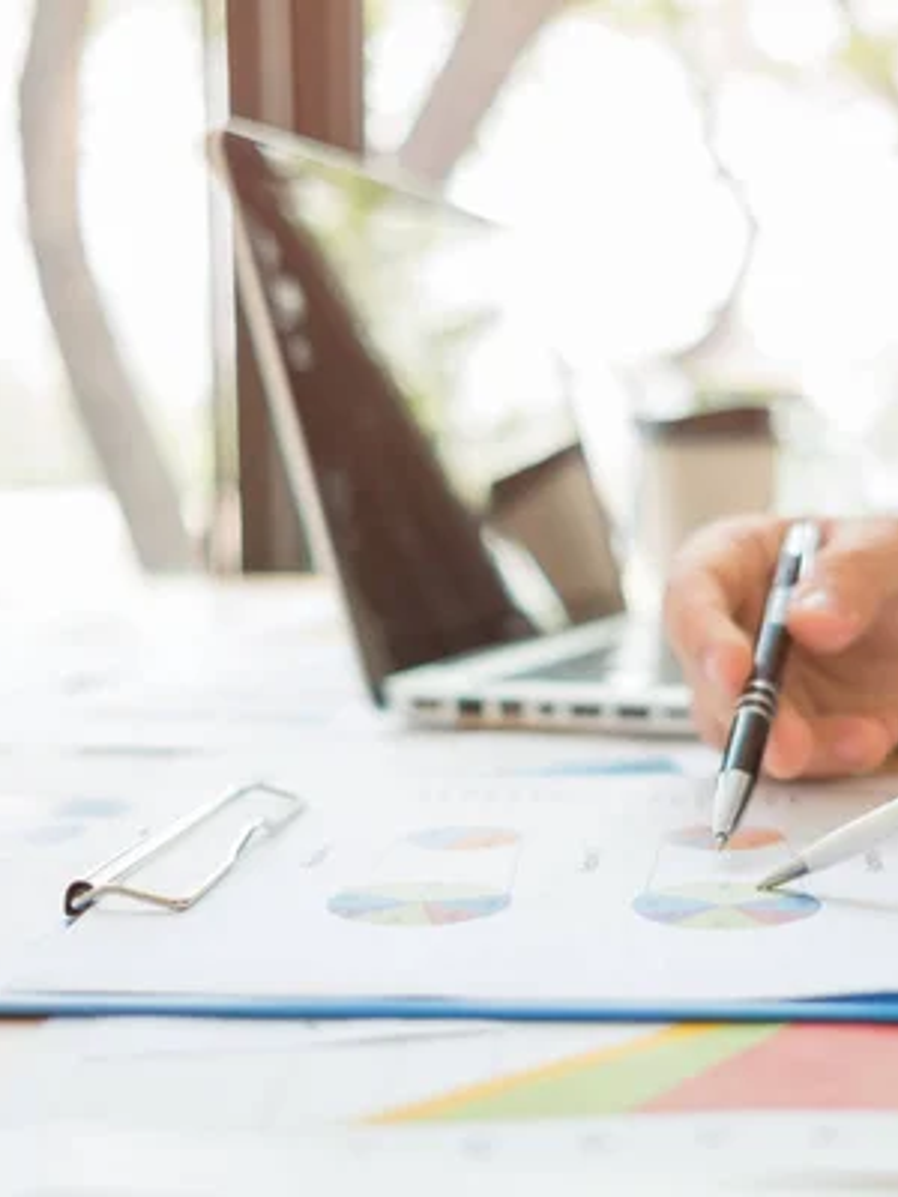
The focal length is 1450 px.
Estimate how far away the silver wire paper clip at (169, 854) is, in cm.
41.8
